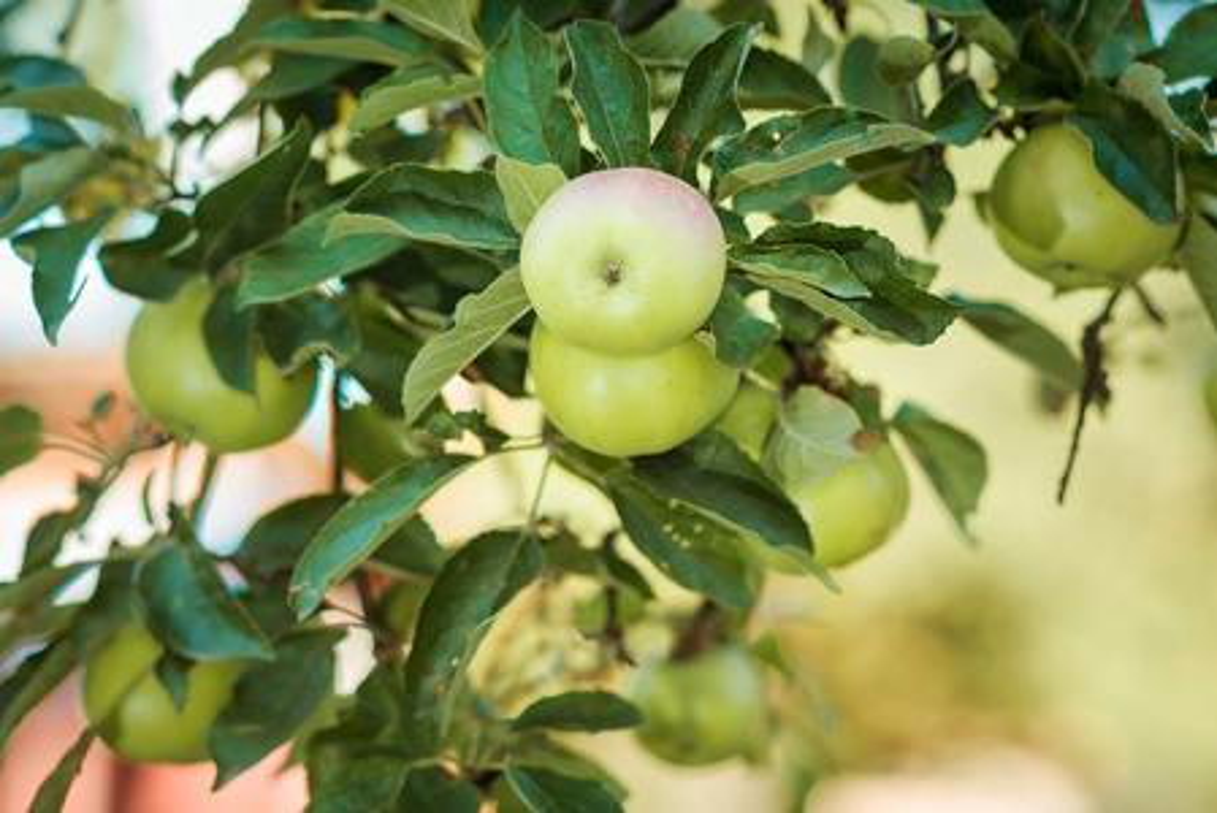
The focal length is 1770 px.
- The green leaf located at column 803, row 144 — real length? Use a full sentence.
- The span of the green leaf located at column 803, row 144 along its longest direction is 7.0 centimeters.
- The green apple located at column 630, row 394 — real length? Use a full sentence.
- The span of the green apple located at column 630, row 394 along its longest direction is 6.7 centimeters.
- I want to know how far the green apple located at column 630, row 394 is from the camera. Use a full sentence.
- Relative to the camera, the green apple located at column 630, row 394 sits at a depth of 59.5 centimeters.
